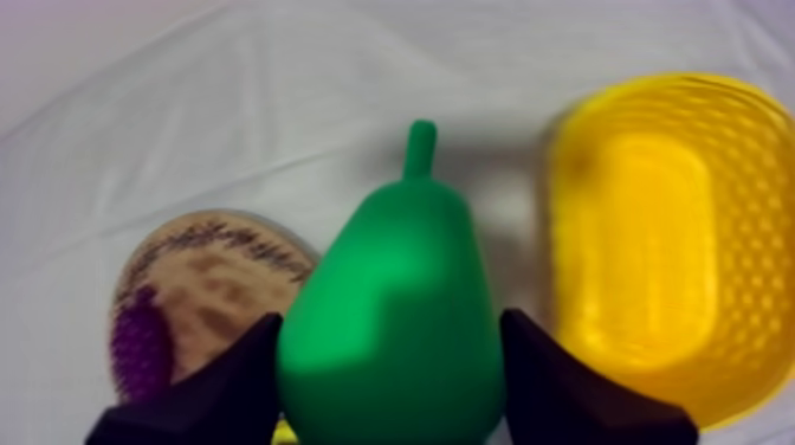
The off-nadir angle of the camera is 13°.
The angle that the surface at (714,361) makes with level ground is 77°.
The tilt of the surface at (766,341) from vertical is 10°.
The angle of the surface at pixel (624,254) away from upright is 89°.
